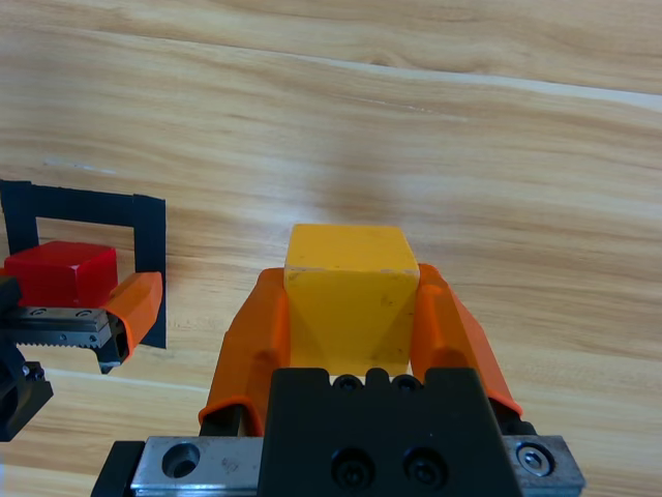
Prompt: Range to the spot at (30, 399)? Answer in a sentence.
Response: The spot at (30, 399) lies at roughly 17.9cm from the camera.

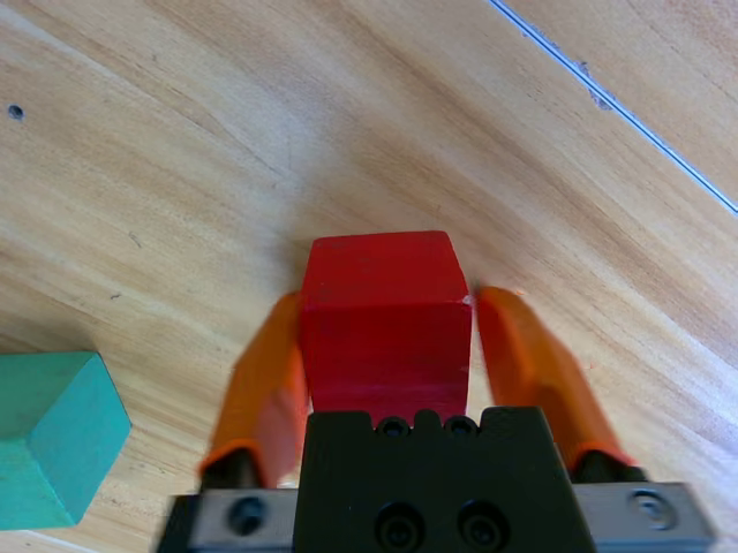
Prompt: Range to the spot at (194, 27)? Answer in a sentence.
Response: The spot at (194, 27) lies at roughly 11.0cm from the camera.

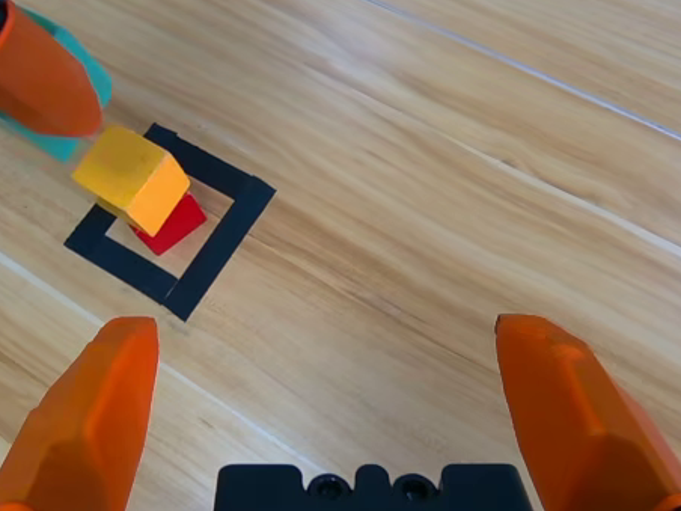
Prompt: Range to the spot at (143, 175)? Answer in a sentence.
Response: The spot at (143, 175) lies at roughly 30.2cm from the camera.

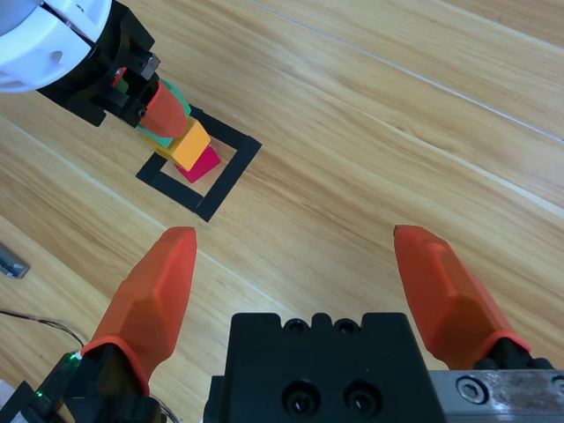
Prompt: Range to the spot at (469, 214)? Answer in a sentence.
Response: The spot at (469, 214) lies at roughly 33.3cm from the camera.

